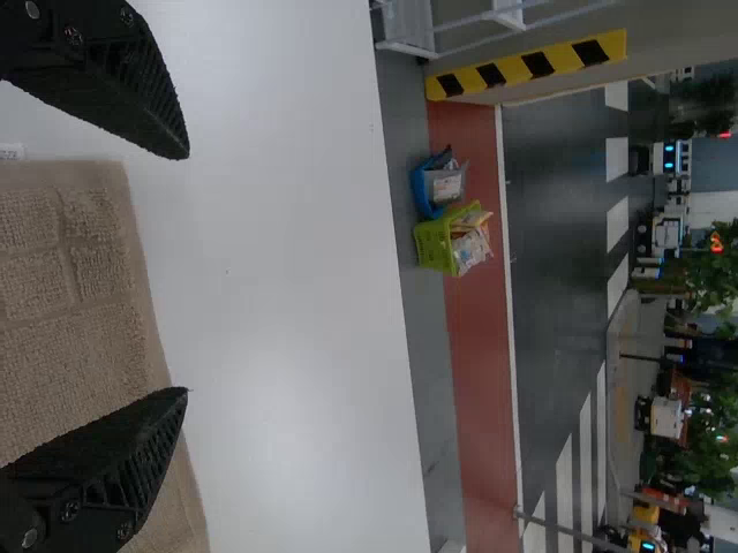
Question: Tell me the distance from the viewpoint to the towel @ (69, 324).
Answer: approx. 21.3 centimetres

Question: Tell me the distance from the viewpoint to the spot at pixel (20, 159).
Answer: approx. 19.9 centimetres

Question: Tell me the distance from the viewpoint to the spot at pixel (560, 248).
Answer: approx. 406.4 centimetres

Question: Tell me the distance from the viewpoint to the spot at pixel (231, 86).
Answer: approx. 28.3 centimetres

